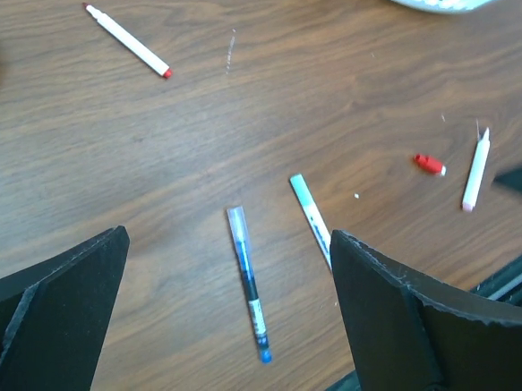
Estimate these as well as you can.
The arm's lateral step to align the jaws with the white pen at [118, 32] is 10cm to the left.
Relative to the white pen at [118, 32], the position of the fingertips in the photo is lower.
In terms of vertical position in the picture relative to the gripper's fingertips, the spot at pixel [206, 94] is further up.
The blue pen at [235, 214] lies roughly 16cm from the fingertips.
